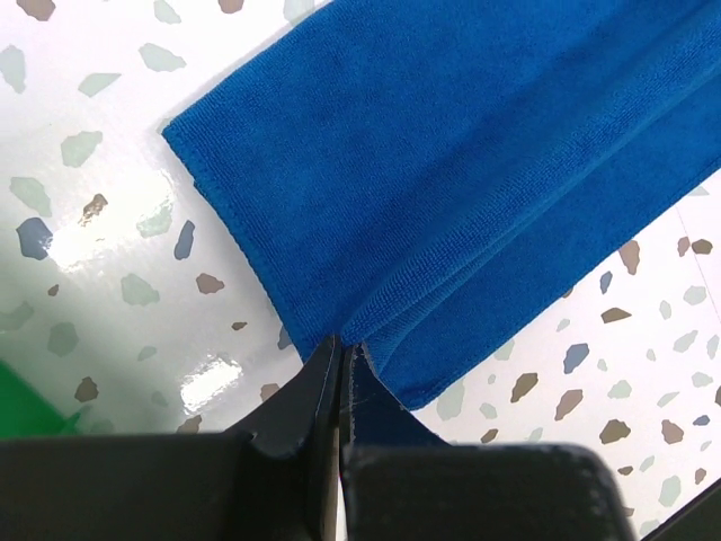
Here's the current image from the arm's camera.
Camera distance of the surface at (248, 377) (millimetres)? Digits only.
193
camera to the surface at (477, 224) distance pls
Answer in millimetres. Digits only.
164
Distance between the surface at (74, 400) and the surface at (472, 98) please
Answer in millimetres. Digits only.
209
